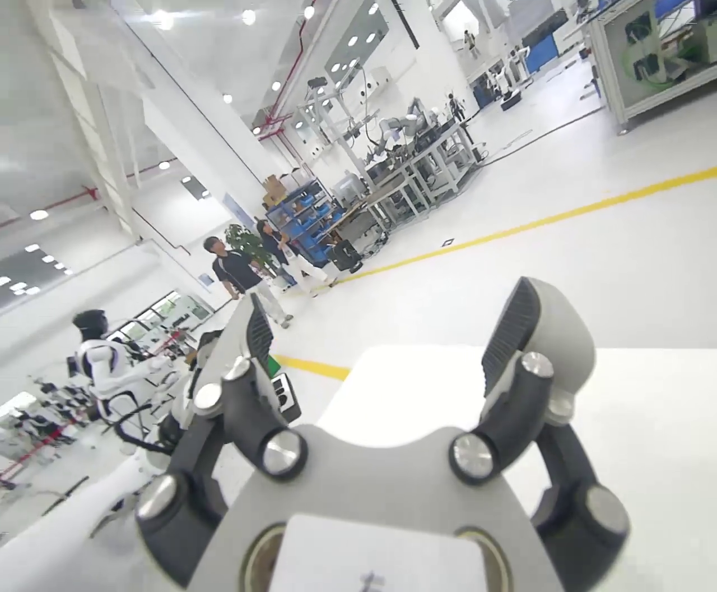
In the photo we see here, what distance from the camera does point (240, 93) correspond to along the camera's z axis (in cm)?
571.0

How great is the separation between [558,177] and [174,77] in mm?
6141

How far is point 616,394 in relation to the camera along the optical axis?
1.000ft

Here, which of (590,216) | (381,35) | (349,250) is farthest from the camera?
(381,35)

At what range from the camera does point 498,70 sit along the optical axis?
5330 millimetres

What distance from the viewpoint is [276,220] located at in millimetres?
5064

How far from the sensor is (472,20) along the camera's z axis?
5024 mm

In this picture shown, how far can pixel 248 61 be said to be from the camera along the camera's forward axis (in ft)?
17.124

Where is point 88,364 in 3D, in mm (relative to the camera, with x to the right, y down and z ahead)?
(-2185, 658, 1870)

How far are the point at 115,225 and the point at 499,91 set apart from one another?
30.794 feet

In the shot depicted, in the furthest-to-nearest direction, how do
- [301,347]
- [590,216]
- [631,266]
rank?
1. [301,347]
2. [590,216]
3. [631,266]

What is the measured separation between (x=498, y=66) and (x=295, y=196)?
5093 millimetres

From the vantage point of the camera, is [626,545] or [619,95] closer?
[626,545]

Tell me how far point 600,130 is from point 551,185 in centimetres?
93.5

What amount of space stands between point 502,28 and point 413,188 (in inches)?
167.45

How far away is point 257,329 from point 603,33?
322.8cm

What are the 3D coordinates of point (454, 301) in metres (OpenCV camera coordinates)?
(0.548, 0.179, 1.834)

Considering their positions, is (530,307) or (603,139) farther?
(603,139)

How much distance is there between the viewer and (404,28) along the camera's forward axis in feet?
17.040

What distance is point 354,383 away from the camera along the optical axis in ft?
2.050

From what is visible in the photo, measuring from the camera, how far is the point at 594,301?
46.58 inches

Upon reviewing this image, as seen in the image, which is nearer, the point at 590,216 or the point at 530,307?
the point at 530,307

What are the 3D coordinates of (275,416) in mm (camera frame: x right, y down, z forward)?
(-28, 38, 67)
